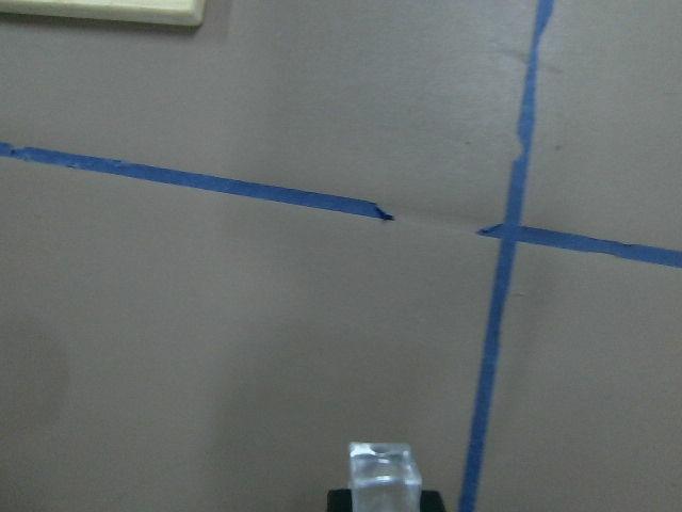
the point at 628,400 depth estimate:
12 inches
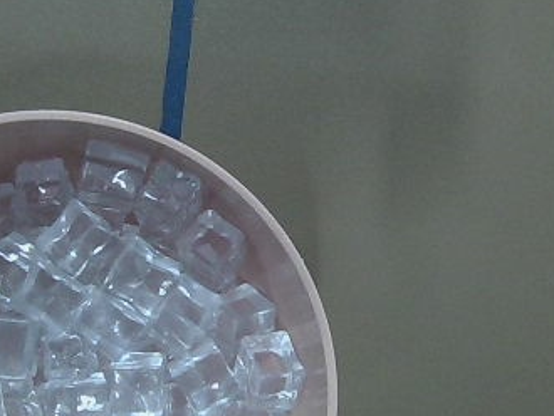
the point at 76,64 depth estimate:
14 inches
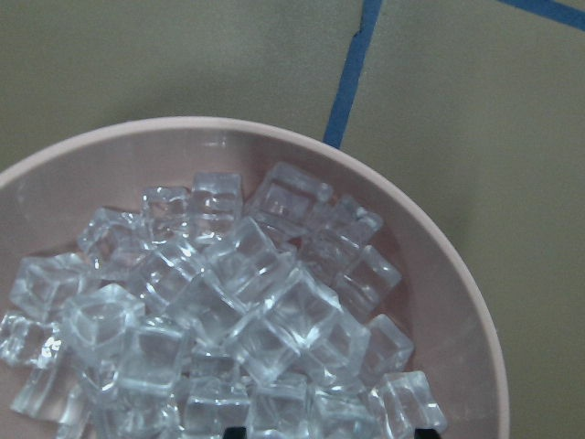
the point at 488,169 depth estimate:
9 inches
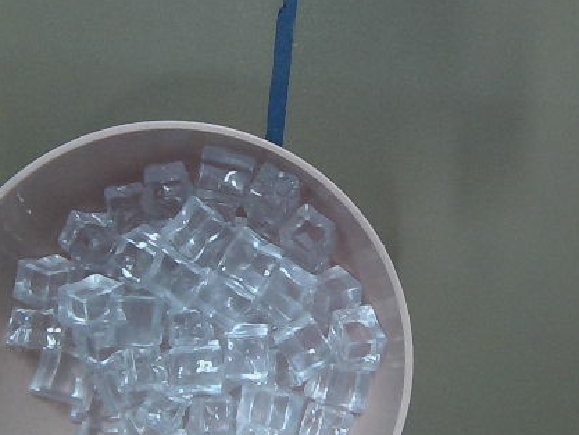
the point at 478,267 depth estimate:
14 inches
